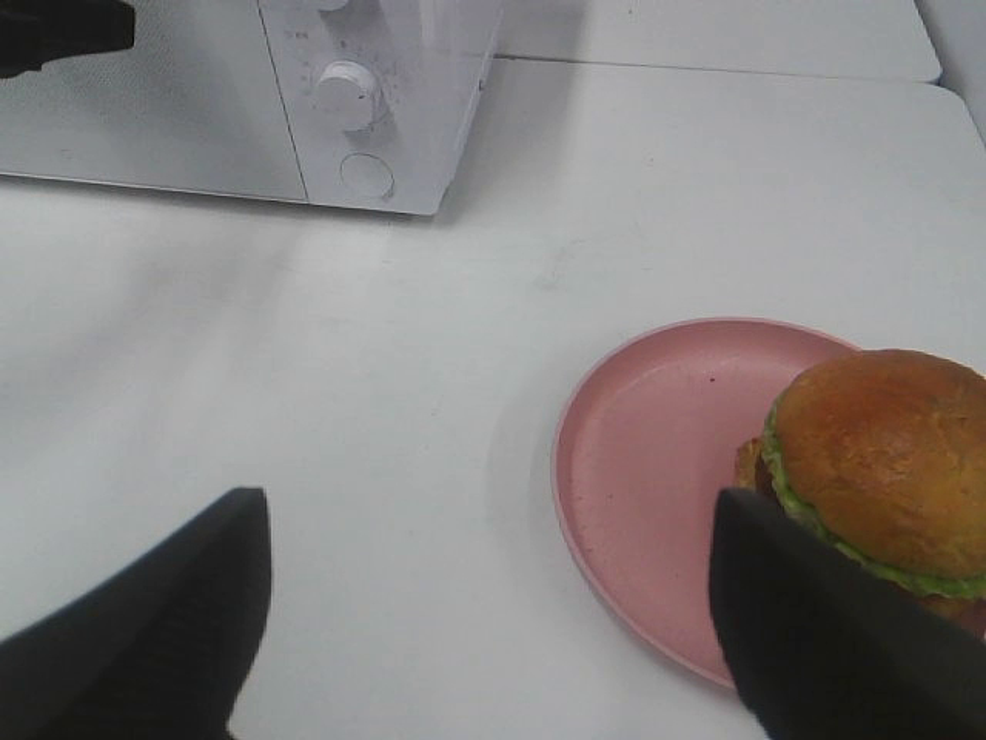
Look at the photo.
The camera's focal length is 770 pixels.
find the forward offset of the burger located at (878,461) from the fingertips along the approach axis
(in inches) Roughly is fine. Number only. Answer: 7
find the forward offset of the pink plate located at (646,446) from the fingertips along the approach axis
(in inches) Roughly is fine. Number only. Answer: 10
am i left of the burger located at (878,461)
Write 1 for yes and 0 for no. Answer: 1
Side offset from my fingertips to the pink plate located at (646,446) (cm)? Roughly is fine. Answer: right: 9
